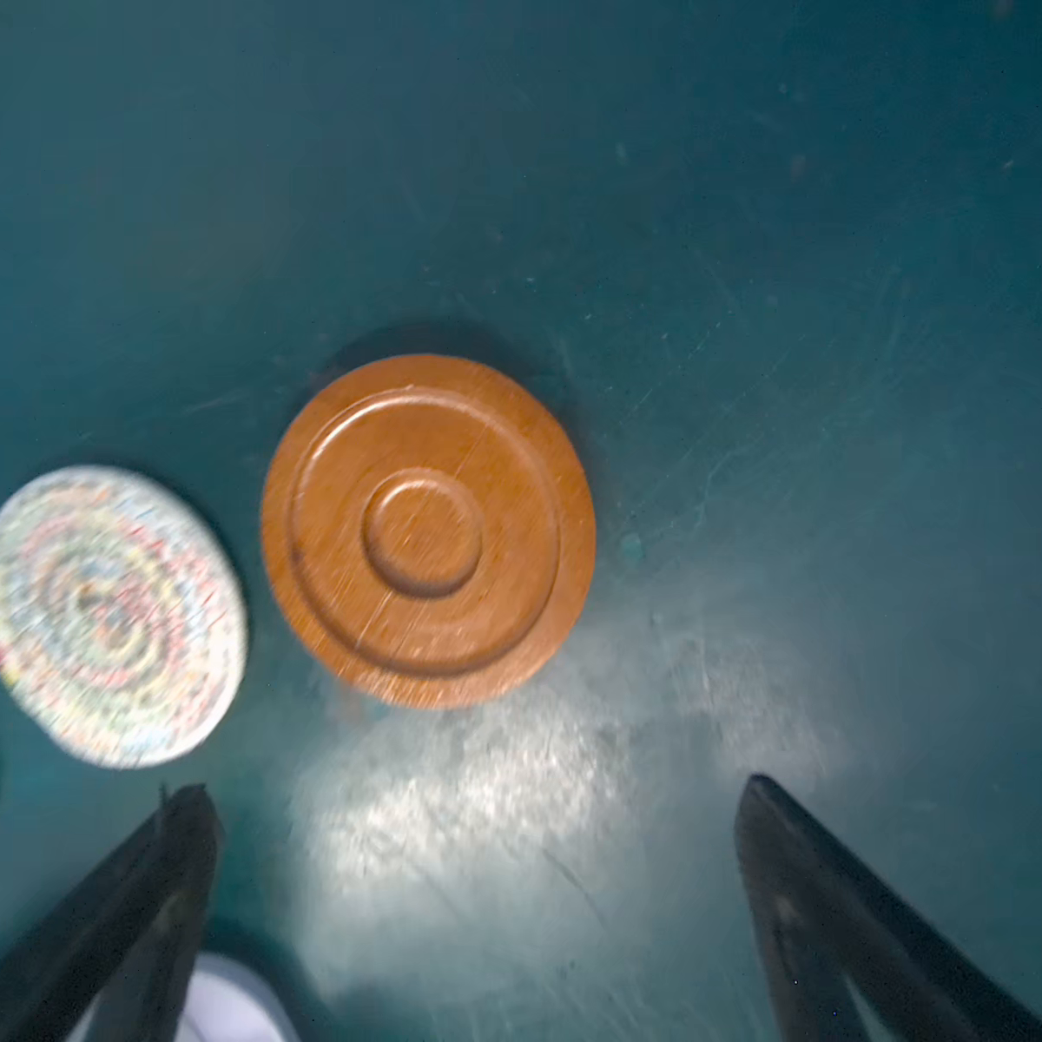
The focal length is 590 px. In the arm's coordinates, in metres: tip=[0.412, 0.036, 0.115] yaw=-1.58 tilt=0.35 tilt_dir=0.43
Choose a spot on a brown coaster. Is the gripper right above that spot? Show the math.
Brown coaster: pixel (428, 530)
Where the gripper would land: (499, 599)
Offset right in the image ≈ -0.024 m
Offset up in the image ≈ 0.020 m
Image right, in the arm's axes = (cos(yaw), sin(yaw)) = (cos(-1.58), sin(-1.58)) = (-0.009, -1.000)
Image up, in the arm's axes = (-sin(yaw), cos(yaw)) = (1.000, -0.009)
Move = offset right × image right + offset up × image up = -0.024 × (-0.009, -1.000) + 0.020 × (1.000, -0.009) = (0.020, 0.024) m
Goal = tip + move = (0.412, 0.036) + (0.020, 0.024) = (0.432, 0.060) m
Length of the move = √(0.020² + 0.024²) = 0.031 m
Lined up (within 0.02 m)? 0.031 ≥ 0.02, so no
